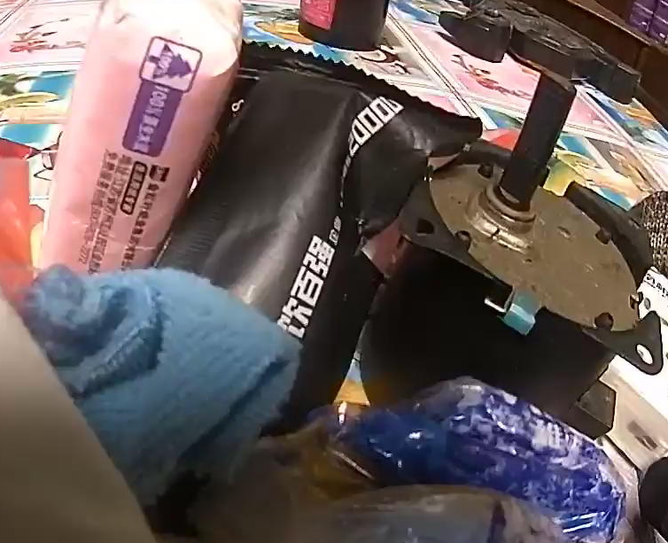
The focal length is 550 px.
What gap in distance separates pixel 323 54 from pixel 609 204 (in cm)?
23.9

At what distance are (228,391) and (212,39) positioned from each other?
0.161 ft

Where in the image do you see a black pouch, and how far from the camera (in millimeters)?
[306,208], 98 millimeters

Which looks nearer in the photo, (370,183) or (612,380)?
(370,183)

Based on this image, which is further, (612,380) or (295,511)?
(612,380)

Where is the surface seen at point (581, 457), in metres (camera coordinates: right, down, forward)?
(0.038, 0.025, 0.072)

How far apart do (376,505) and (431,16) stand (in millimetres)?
503

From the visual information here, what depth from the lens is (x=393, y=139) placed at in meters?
0.108

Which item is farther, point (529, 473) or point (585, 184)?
point (585, 184)

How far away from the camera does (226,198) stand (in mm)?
98

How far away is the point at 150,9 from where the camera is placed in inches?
2.81

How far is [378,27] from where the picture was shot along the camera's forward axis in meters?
0.346

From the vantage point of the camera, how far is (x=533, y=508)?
6.6cm

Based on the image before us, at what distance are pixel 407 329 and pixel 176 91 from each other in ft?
0.227

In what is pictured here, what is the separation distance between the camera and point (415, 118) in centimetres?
11.0

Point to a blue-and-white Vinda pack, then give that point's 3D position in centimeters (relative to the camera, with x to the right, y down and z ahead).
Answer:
[484,492], at (2.0, 2.6, 6.4)

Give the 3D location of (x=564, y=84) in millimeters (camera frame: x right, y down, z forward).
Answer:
(47, -37, 97)

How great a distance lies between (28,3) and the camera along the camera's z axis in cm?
36.0

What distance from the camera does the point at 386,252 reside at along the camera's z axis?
0.115 m

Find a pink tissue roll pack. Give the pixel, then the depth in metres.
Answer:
(147, 120), 0.076 metres
